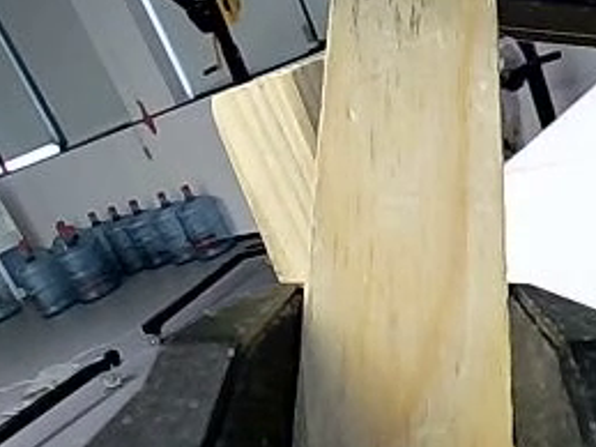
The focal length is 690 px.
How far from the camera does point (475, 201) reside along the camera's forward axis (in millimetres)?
98

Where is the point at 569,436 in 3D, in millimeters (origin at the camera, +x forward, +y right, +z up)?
(62, 26, -20)

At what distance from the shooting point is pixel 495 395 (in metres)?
0.084

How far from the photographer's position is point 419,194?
10.0cm

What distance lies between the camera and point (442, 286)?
0.301 ft

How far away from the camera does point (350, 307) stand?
0.302ft

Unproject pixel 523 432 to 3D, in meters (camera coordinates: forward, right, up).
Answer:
(0.080, 0.027, -0.025)

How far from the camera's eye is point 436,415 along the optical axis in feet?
0.273

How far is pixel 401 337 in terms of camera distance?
89 millimetres

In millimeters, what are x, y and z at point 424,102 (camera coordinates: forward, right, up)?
(106, 19, 19)

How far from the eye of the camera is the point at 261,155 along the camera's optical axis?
0.181 m

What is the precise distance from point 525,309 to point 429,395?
0.64 inches

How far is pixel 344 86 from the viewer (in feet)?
0.358
